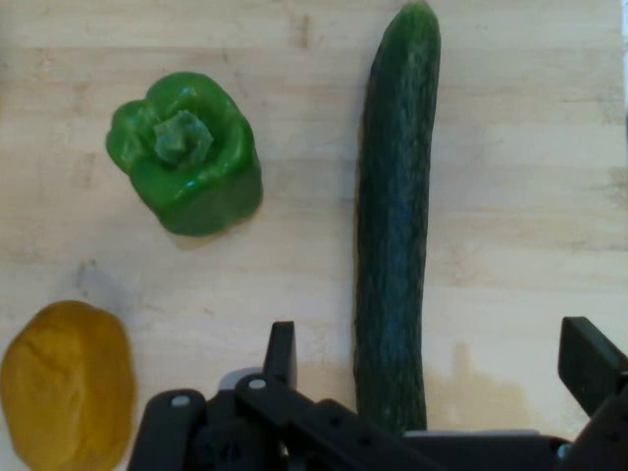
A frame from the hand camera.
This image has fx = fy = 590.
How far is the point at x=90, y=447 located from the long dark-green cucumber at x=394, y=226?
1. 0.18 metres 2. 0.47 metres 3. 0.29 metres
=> 1
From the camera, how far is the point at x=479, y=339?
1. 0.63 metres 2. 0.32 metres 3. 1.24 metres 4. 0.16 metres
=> 2
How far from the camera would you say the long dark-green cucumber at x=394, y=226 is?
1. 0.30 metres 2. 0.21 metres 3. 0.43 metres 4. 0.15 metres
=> 1
